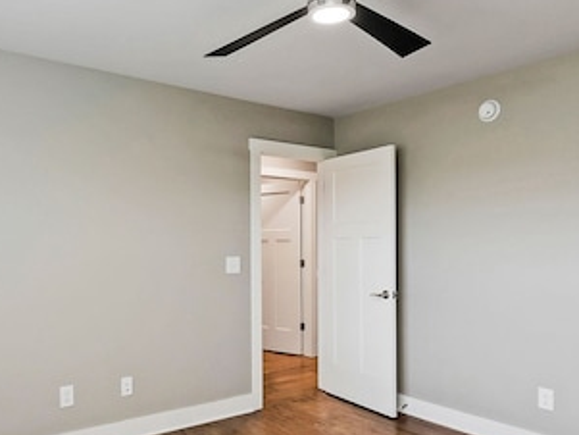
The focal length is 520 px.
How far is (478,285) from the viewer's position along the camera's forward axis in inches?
146

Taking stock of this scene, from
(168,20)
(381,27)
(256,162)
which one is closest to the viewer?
(381,27)

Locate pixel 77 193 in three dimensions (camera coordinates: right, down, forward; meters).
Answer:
(-1.33, -0.15, 3.08)

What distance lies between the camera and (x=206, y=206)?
3755mm

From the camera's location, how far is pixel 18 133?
2840 millimetres

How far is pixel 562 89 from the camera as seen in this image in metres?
3.38

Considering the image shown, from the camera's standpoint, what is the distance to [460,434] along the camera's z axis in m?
3.65

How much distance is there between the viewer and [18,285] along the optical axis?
110 inches

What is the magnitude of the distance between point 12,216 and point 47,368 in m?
0.93

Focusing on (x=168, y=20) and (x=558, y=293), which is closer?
(x=168, y=20)

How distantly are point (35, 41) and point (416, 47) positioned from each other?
77.8 inches

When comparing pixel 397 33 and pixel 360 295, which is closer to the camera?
pixel 397 33

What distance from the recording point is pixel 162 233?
11.5ft

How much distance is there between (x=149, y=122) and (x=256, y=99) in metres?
0.93

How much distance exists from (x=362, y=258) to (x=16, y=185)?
2.58 metres

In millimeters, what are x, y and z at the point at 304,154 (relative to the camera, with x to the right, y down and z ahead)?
(93, -516, 4440)

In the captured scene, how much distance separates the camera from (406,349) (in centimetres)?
407

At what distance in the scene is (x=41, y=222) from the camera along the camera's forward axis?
2.90 m

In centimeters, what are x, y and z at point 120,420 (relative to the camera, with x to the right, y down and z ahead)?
(-112, 133, 318)

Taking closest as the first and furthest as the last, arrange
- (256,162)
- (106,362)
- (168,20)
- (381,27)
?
(381,27) → (168,20) → (106,362) → (256,162)

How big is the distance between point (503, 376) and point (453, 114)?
181cm

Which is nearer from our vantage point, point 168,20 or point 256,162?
point 168,20

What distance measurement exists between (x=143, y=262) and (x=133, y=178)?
572 mm
